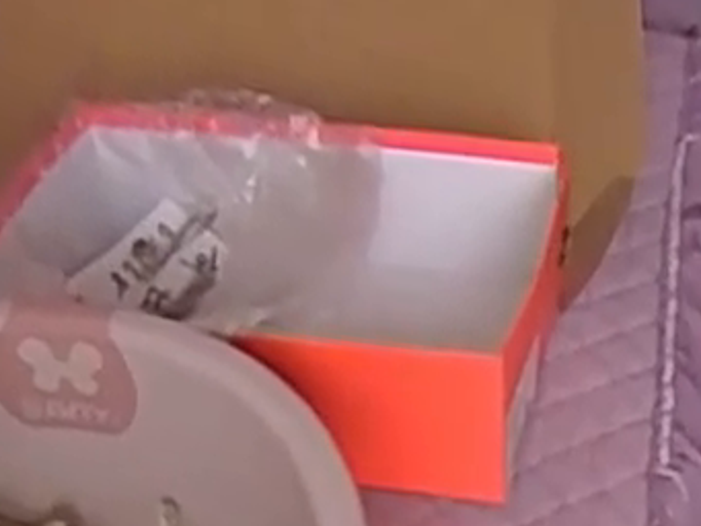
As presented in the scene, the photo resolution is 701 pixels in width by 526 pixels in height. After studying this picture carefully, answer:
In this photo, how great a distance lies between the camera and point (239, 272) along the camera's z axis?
34.53 inches

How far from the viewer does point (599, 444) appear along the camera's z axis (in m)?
0.794

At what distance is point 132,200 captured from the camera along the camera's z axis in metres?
0.897

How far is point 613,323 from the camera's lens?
868 mm

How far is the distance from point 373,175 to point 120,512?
23.7 centimetres

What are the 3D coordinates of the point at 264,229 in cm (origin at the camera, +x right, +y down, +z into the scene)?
(-4.9, -1.9, 86.3)

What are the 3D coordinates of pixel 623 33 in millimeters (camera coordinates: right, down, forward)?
(190, -159, 1019)

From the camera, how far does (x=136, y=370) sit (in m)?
0.678

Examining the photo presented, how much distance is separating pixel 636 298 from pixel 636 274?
0.062 feet

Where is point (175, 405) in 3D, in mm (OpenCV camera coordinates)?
(-79, 65, 675)

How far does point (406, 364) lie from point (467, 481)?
0.089 metres

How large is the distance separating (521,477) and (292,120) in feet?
0.789

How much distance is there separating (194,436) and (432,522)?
0.453ft

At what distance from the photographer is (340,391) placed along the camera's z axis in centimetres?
68.7

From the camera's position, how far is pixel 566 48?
105.0 cm

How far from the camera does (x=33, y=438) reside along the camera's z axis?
0.708 meters

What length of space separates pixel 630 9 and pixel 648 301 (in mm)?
235

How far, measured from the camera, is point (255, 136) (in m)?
0.859
